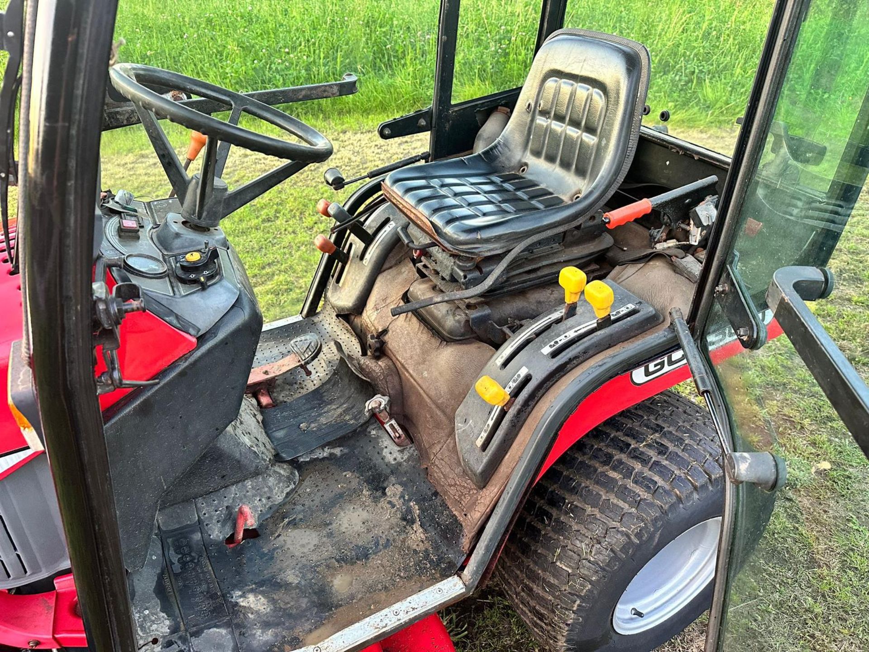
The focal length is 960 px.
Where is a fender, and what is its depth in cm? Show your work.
Location: (633, 392)
Endpoints: (534, 481), (774, 321)
Size in the image = √((774 - 534)² + (481 - 321)²) = 288 px
Physical size ≈ 54.2 cm
Depth = focal length · physical size / size in the image = 960 · 54.2 / 288 = 180.7 cm
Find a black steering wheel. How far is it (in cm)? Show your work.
Location: (218, 141)
Endpoints: (112, 84), (291, 174)
Size in the image = √((291 - 112)² + (174 - 84)²) = 200 px
Physical size ≈ 36.2 cm
Depth = focal length · physical size / size in the image = 960 · 36.2 / 200 = 173.8 cm
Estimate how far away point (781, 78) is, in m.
1.377
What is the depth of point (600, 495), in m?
1.801
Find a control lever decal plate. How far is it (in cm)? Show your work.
Location: (539, 373)
Endpoints: (459, 448), (627, 291)
Size in the image = √((627 - 459)² + (448 - 291)²) = 230 px
Physical size ≈ 44.4 cm
Depth = focal length · physical size / size in the image = 960 · 44.4 / 230 = 185.3 cm
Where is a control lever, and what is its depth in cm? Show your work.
Location: (664, 203)
Endpoints: (603, 222), (717, 183)
Size in the image = √((717 - 603)² + (222 - 183)²) = 120 px
Physical size ≈ 25.7 cm
Depth = focal length · physical size / size in the image = 960 · 25.7 / 120 = 205.6 cm
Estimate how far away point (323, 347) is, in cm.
240.6
